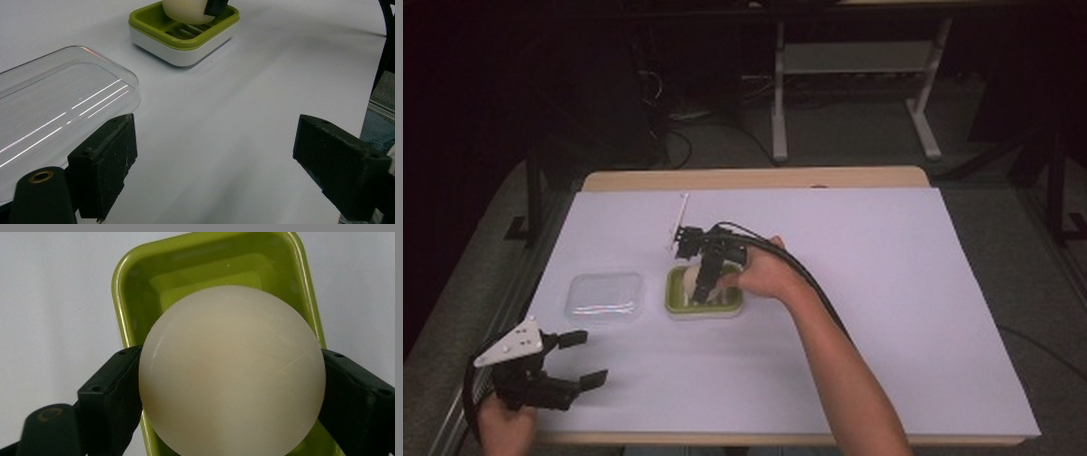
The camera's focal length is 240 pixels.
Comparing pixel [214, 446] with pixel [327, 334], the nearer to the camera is pixel [214, 446].
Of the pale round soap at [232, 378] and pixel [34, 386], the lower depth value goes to the pale round soap at [232, 378].
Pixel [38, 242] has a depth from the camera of 15.7 centimetres.
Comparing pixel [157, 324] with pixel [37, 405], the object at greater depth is pixel [37, 405].
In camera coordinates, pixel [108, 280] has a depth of 15.3 centimetres.
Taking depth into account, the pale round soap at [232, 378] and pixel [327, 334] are 9.8 centimetres apart.
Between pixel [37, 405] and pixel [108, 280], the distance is 9.3 centimetres.
